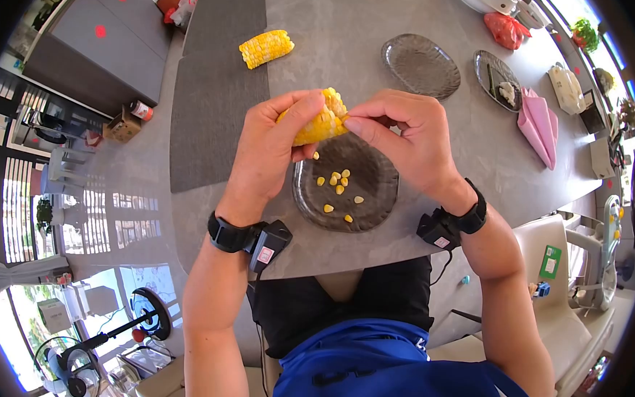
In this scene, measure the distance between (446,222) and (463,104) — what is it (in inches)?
9.45

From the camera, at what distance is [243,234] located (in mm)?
241

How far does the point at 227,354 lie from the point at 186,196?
26.2cm

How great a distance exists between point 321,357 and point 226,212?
30.8 cm

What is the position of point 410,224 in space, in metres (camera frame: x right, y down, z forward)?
(0.139, 0.038, 0.311)

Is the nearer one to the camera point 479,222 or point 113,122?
point 479,222

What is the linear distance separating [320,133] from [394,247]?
198 mm

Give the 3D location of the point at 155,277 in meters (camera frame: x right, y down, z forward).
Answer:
(-2.571, 1.263, 2.704)

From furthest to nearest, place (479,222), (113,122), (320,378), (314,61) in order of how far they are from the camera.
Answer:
(113,122), (314,61), (320,378), (479,222)

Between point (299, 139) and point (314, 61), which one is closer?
point (299, 139)

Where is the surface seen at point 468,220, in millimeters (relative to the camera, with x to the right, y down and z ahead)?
(185, 27, 226)

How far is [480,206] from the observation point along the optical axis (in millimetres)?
218

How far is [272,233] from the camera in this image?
24.2 centimetres

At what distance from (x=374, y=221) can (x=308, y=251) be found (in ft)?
0.339

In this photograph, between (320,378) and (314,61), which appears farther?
(314,61)

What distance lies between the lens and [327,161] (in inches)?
12.52

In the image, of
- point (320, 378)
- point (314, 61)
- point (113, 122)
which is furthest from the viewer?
point (113, 122)

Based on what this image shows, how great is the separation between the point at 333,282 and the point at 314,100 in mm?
524

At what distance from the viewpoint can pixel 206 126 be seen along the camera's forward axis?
33.1 cm

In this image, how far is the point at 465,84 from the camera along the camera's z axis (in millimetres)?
322

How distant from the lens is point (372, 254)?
30.9 centimetres

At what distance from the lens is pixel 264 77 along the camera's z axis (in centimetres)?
33.2

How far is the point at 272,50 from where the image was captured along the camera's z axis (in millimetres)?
298
